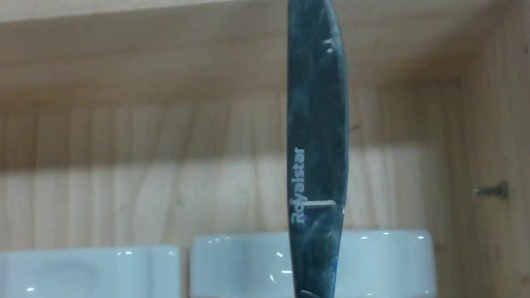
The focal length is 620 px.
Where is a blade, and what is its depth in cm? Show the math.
Position in the image: (318, 131)
Endpoints: (288, 164), (347, 164)
Span in pixels = 347 − 288 = 59 px
Actual span ≈ 1.7 cm
Distance = focal length × actual span ÷ span in pixels = 620 × 1.7 ÷ 59 = 17.9 cm
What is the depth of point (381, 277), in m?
0.290
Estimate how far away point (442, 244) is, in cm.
29.8
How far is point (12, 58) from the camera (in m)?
0.280
